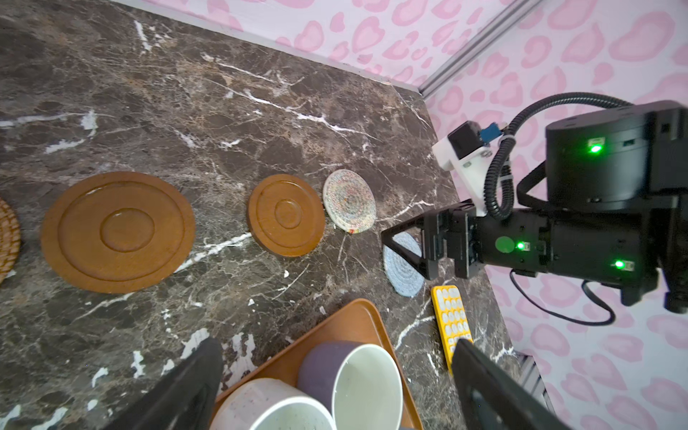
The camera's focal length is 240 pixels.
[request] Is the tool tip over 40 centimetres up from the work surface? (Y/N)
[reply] N
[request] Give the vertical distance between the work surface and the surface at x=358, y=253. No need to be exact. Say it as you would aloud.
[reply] zero centimetres
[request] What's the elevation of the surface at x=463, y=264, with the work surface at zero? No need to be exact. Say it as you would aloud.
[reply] seventeen centimetres
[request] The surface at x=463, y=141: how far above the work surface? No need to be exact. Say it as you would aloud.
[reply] twenty centimetres
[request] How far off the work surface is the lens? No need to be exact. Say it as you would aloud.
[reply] thirty centimetres
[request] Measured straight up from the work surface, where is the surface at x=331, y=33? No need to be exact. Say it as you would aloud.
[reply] three centimetres
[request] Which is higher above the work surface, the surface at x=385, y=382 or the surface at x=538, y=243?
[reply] the surface at x=538, y=243
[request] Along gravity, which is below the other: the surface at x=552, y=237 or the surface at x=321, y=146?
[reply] the surface at x=321, y=146
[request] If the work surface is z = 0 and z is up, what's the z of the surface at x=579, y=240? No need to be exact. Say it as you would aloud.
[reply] twenty-five centimetres
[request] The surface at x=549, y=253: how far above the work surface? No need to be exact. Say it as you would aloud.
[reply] twenty-three centimetres
